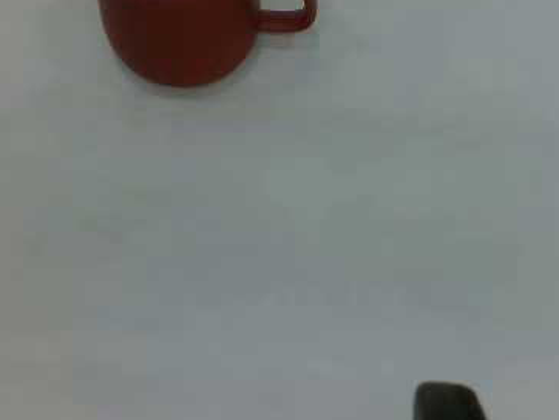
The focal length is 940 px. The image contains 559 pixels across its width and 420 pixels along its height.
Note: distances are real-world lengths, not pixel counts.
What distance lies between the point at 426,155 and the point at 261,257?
4.58 inches

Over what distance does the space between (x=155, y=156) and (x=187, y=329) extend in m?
0.109

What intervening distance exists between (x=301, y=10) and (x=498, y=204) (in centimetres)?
17.0

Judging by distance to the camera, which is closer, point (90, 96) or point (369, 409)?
point (369, 409)

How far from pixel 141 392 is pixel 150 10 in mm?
202

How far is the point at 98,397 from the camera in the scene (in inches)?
19.17

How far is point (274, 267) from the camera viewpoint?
1.703ft

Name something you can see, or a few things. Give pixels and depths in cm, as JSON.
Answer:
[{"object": "cup", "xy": [181, 28], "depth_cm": 51.4}]

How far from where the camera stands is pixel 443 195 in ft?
1.767

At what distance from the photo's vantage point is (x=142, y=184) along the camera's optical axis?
0.543 meters

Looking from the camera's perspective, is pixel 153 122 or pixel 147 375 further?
pixel 153 122

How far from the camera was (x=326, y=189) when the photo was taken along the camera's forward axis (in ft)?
1.774

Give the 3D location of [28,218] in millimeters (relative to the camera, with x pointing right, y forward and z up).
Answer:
(-142, 534, -5)

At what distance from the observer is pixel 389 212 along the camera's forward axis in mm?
534

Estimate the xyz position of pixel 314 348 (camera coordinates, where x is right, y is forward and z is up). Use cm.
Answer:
(1.8, 49.8, -7.3)

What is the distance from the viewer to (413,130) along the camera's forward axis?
0.558 metres

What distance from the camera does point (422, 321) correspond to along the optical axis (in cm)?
50.4
